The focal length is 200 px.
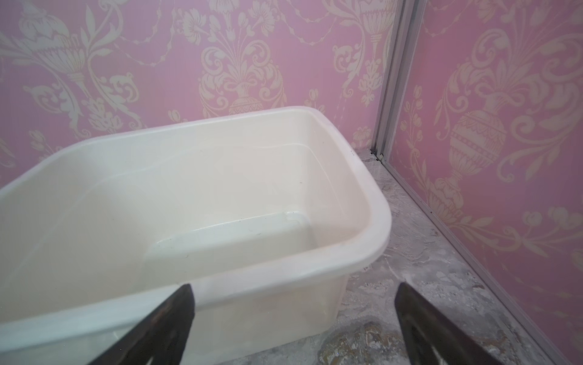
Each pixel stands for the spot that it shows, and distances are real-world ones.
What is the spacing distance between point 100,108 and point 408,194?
24.13 inches

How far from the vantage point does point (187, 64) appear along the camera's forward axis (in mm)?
376

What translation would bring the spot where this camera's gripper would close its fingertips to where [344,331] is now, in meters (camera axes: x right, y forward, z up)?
(0.061, 0.147, -0.119)

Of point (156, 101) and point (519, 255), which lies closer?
point (519, 255)

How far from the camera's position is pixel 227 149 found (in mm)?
314

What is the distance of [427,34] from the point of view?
0.37 m

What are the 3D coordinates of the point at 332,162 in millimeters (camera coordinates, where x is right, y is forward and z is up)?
(42, 222, 16)

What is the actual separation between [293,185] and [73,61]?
1.381 feet

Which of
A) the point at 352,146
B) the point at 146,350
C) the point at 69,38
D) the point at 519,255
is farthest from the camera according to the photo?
the point at 352,146

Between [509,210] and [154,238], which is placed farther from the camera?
[154,238]

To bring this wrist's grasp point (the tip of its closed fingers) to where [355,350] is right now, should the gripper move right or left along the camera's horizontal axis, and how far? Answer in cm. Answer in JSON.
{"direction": "right", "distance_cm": 7.0}

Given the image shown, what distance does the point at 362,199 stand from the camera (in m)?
0.16

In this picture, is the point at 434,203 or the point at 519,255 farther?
the point at 434,203

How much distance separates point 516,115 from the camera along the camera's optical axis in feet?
0.84

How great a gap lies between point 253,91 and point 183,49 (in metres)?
0.14

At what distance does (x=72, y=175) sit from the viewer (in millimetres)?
247

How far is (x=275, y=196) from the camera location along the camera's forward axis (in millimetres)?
371

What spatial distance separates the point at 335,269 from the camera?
4.78 inches

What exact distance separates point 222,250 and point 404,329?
29.6 centimetres

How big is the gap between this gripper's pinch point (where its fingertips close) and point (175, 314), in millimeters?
49

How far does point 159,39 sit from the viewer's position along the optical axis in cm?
34.8

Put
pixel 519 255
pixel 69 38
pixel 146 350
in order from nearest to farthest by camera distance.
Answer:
1. pixel 146 350
2. pixel 519 255
3. pixel 69 38

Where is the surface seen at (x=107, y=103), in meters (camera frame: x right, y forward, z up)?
(-0.354, 0.389, 0.133)

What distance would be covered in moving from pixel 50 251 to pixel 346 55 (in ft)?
1.68

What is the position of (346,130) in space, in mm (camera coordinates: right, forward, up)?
(133, 517, 111)

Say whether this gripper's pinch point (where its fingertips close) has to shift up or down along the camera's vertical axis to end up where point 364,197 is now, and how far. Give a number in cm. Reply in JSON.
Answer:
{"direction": "up", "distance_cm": 3.7}

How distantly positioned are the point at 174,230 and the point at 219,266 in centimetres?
11.2
